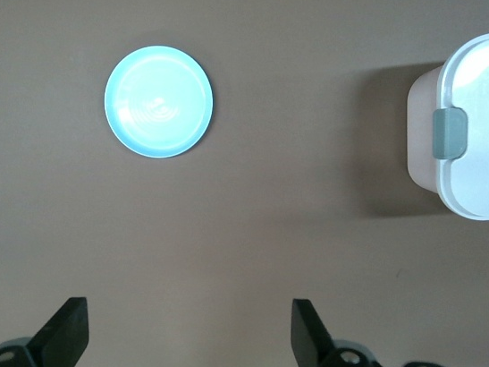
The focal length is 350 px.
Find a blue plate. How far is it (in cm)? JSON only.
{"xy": [157, 91], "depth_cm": 59.4}
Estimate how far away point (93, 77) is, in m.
0.601
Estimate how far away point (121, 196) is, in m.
0.631
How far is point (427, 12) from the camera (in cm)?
56.2
